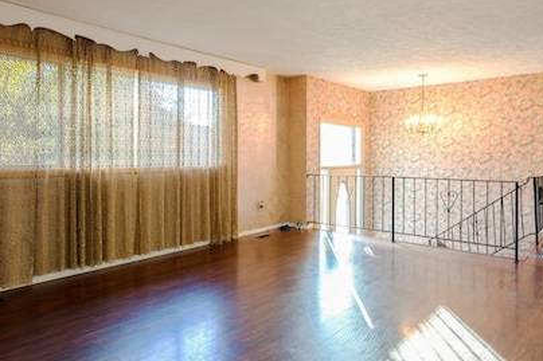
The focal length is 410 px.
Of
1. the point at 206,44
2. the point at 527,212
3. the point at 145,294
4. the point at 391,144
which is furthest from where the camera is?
the point at 391,144

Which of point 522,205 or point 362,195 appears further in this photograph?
point 362,195

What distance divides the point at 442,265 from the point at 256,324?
2.56 meters

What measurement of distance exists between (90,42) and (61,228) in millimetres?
1852

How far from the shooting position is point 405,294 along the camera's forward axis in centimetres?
362

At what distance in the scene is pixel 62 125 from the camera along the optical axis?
373 centimetres

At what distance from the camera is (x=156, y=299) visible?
3.38 m

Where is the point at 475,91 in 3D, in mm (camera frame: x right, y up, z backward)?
(3344, 1486, -6899)

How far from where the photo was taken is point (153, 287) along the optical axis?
145 inches

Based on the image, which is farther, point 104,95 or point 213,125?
point 213,125

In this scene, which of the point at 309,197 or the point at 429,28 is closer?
the point at 429,28

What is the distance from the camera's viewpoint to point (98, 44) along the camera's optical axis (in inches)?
157

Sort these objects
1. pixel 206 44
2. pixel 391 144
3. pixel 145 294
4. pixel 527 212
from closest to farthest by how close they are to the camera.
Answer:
pixel 145 294, pixel 206 44, pixel 527 212, pixel 391 144

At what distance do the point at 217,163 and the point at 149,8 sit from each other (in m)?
2.31

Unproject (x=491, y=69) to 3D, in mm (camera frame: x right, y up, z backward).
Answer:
(3146, 1623, -6003)

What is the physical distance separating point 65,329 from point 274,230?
12.6 feet

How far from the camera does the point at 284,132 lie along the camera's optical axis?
21.6 feet

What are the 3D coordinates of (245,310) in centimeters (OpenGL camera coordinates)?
(-21, -99, -319)

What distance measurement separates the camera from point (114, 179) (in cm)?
417

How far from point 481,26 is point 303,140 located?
3009 millimetres

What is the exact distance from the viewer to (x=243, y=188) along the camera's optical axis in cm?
589

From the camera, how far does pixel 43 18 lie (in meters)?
3.43

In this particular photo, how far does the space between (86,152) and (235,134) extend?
2.15 metres
